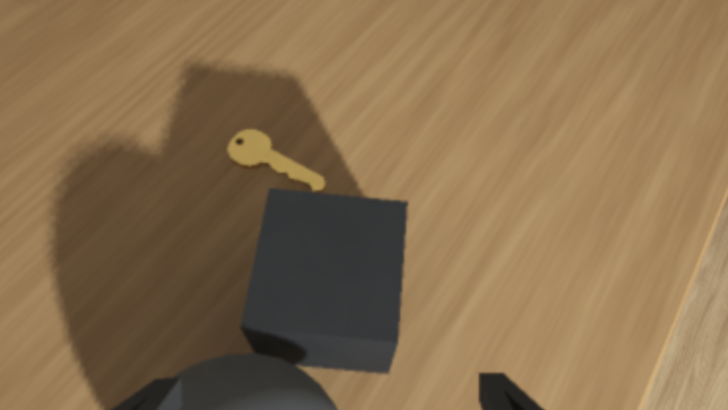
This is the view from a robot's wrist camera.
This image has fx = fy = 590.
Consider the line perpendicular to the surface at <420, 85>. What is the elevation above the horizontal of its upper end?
90°
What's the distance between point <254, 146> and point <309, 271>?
9.9 cm
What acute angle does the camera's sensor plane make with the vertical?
64°
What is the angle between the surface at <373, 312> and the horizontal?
0°
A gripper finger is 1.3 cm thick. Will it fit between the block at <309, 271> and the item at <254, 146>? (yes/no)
yes
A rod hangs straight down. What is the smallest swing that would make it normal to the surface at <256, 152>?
2°
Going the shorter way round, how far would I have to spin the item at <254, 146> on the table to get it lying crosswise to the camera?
31°
